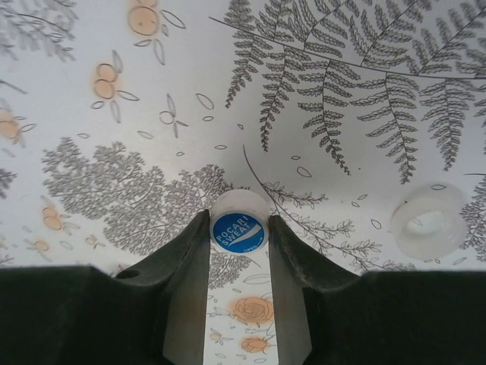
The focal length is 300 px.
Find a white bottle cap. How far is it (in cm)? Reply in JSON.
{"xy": [238, 227], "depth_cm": 13.7}
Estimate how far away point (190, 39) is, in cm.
12.6
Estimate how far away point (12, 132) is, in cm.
15.5
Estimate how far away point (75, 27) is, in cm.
12.8
